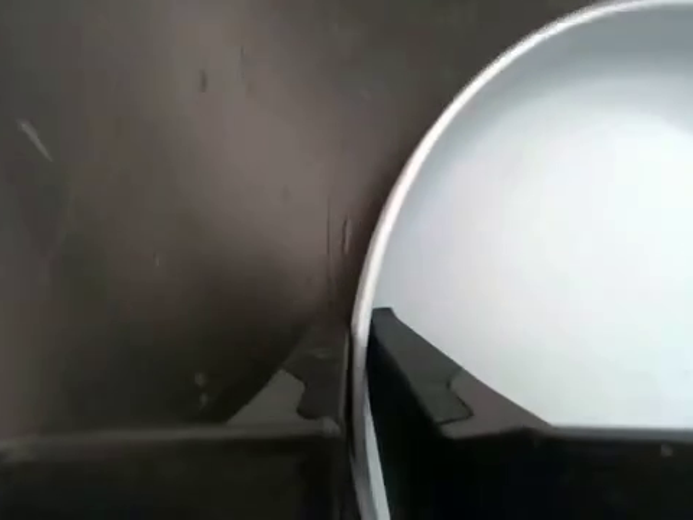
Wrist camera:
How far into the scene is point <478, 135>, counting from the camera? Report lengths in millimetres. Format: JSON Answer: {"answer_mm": 126}
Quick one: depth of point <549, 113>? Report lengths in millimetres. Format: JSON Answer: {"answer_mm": 131}
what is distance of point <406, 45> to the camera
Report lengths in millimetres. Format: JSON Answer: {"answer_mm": 134}
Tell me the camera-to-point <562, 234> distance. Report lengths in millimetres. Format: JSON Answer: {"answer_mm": 130}
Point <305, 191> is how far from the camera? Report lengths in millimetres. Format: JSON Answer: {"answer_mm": 124}
